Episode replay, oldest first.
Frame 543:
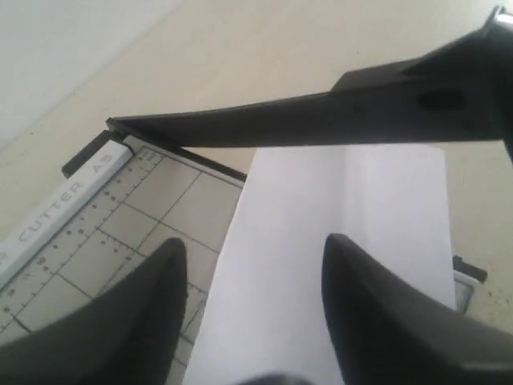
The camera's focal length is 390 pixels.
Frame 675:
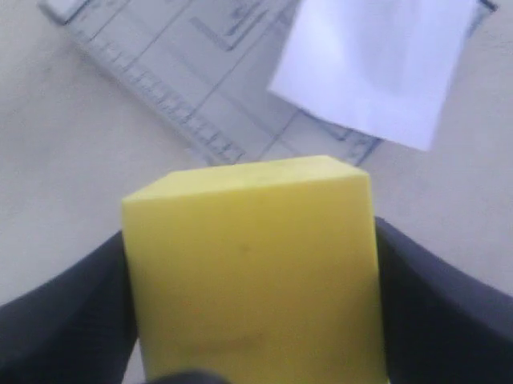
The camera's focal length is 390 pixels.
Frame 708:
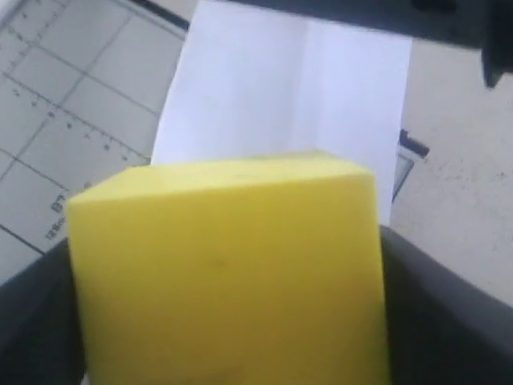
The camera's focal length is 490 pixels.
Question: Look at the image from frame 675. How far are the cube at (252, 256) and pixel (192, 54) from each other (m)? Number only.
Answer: 0.181

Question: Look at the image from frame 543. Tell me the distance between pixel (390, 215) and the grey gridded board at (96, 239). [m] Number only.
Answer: 0.158

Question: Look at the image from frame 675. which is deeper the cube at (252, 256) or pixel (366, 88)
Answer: pixel (366, 88)

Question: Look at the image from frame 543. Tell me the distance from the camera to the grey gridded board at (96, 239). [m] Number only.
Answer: 0.219

